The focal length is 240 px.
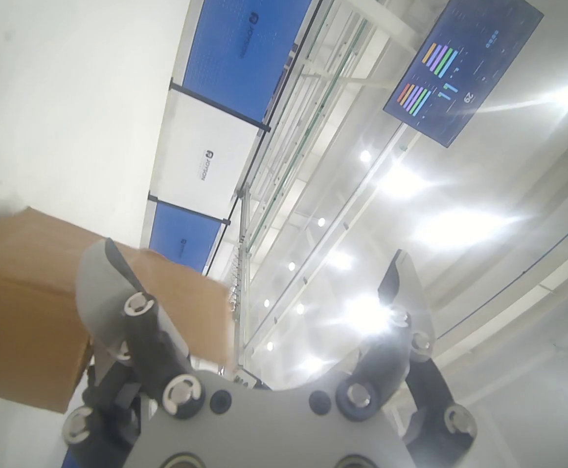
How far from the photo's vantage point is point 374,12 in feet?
8.209

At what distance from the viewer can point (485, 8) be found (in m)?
2.348

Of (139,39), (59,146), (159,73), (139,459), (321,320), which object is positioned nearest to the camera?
(139,459)

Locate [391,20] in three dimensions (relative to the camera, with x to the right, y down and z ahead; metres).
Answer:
(1.203, -2.396, 2.564)

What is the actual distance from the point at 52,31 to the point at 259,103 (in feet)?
9.395

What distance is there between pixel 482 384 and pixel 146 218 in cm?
613.9

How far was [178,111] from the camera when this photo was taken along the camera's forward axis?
8.662ft

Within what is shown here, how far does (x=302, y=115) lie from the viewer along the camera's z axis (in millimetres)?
5074

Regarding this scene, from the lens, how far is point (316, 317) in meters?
6.003

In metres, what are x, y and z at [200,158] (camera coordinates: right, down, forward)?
(-1.064, -0.963, 2.950)

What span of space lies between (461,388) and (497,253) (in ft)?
8.351

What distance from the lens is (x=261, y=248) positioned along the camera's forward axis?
7.246 meters

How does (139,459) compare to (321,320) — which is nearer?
(139,459)

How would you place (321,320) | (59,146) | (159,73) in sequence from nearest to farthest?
(59,146) → (159,73) → (321,320)

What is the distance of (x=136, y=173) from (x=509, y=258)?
5099 millimetres

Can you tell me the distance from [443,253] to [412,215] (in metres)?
0.876

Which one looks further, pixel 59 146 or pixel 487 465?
pixel 487 465

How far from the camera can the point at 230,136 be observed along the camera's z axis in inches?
111.36

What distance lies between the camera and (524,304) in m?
3.517

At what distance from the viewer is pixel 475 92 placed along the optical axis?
2.776 metres

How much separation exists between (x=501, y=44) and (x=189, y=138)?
3.821 meters

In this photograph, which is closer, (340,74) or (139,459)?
(139,459)

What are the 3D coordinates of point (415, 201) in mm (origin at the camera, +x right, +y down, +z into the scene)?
(2402, -604, 4367)
